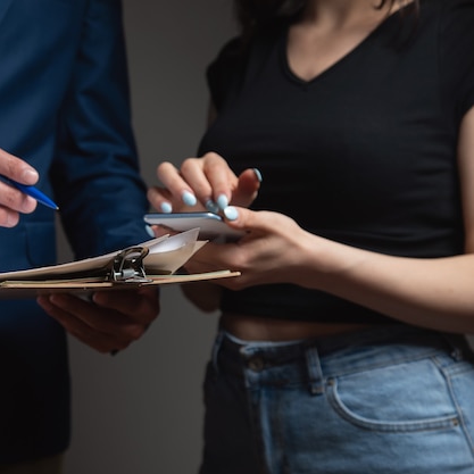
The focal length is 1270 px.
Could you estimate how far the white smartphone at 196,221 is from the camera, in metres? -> about 1.070 m
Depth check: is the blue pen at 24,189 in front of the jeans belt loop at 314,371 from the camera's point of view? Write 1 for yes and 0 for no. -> 1
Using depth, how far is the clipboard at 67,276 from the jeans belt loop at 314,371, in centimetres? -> about 33.1 cm
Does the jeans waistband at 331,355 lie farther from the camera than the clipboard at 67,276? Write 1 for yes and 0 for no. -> 1
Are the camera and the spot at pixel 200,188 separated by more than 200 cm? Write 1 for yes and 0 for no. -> 0
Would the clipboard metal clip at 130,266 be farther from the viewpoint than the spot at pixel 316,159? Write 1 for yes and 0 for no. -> 0
